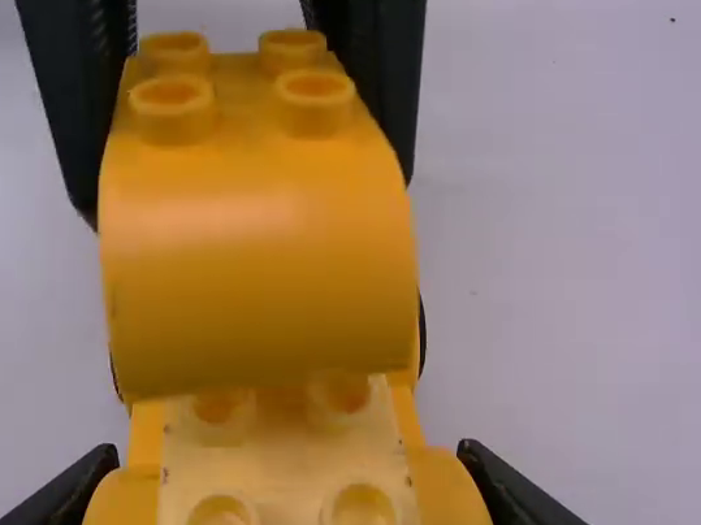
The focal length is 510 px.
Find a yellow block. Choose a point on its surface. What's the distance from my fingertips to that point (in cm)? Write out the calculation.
Where the fingertips would meet: pixel (290, 472), depth ≈ 9.5 cm
Yellow block: pixel (256, 247), depth ≈ 5.2 cm
Ahead = object depth − fingertip depth = 5.2 − 9.5 = -4.3 cm
Right of the fingertips ≈ -0.4 cm
Down from the fingertips ≈ -3.9 cm
Distance = √(ahead² + right² + down²) = √((-4.3)² + (-0.4)² + (-3.9)²) = 5.8 cm
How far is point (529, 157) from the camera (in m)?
0.179
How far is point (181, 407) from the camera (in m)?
0.069
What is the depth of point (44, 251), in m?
0.146
